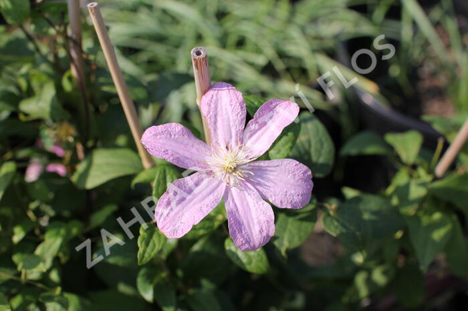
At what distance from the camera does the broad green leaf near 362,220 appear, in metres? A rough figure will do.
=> 0.51 metres
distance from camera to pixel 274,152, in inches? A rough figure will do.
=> 19 inches
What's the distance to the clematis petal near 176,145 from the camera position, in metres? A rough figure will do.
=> 0.45 metres
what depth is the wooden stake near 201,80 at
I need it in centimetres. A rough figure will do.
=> 45 centimetres
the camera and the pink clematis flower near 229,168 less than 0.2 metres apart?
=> No
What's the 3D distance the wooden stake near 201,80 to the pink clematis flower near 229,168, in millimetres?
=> 65 millimetres
